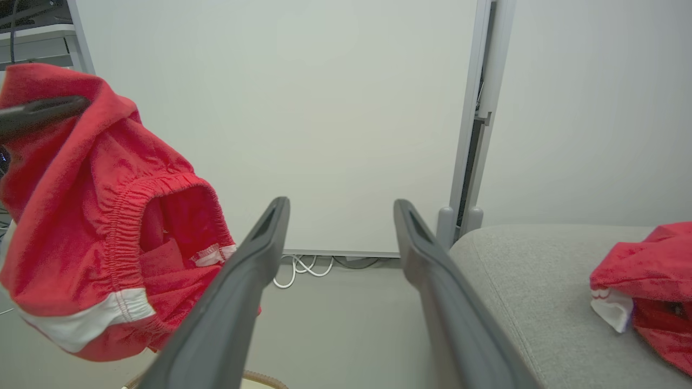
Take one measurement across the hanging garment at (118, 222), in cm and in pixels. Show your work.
Physical size ≈ 17.0 cm
Edges: (118, 95), (118, 360)
Size in the image = 360 - 95 = 265 px
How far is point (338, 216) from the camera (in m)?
0.784
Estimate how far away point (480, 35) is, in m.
0.568
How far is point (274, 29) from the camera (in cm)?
59.7
